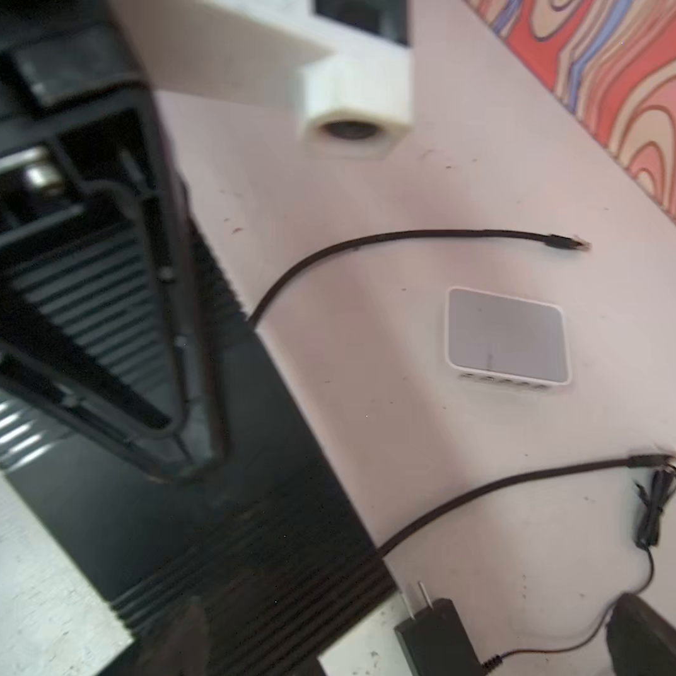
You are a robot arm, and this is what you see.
Is moving up or moving down in the wrist cam view what aims the gripper at the black power adapter located at (444, 663)? Reply in plain English.
Answer:
Should be down.
Looking at the image, how far left or right of the fingertips is the black power adapter located at (444, 663)? Reply in plain English.
Answer:
I'd say 26mm to the right.
How much approach distance remains between the fingertips and the black power adapter located at (444, 663)? Reply in plain English.
Answer:
The black power adapter located at (444, 663): 82mm.
